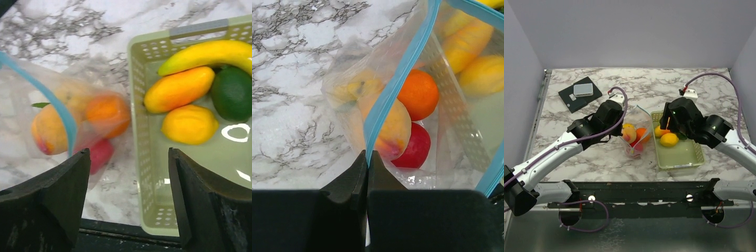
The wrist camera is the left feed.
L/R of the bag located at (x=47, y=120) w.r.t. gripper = left
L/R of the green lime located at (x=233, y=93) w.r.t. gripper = right
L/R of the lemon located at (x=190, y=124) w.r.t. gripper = right
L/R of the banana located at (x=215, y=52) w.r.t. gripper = right
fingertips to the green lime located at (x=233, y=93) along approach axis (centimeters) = 13.9
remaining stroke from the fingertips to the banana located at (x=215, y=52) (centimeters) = 18.7
